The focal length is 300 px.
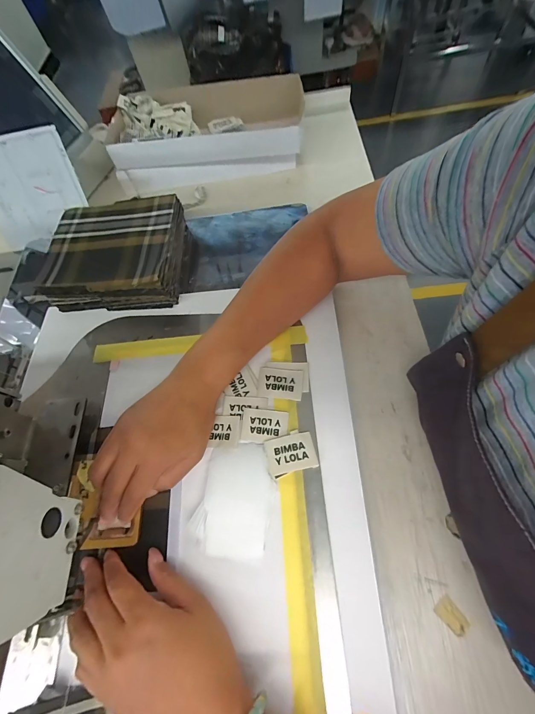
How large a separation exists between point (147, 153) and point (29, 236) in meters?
0.233

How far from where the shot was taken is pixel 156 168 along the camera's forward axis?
50.6 centimetres

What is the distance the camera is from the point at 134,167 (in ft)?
1.649

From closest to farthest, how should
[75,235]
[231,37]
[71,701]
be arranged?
[71,701]
[75,235]
[231,37]

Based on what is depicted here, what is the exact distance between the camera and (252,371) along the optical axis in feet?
1.127

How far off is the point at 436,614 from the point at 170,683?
0.214 meters

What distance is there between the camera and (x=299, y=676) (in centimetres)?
23.2

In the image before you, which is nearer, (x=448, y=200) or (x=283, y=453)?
(x=448, y=200)

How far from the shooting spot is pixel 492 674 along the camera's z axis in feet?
0.784

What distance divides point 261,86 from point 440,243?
51.9 centimetres

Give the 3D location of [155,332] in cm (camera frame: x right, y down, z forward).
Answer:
(-14.5, -3.1, 38.8)

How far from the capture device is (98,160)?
0.548 m

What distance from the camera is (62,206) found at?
1.532ft

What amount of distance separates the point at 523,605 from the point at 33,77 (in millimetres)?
839

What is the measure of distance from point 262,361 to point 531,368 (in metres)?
0.235

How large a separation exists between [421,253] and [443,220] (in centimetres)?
3.8

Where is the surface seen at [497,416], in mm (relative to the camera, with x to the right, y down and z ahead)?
(161, 41, 210)

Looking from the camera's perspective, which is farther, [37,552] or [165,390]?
[165,390]

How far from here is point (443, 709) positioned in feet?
0.762

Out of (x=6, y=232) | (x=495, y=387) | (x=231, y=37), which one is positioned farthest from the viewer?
(x=231, y=37)

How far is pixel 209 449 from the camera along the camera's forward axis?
314 millimetres

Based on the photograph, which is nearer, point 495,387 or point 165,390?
point 495,387

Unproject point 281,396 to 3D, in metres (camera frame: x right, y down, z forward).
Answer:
(0.015, 0.043, 0.324)
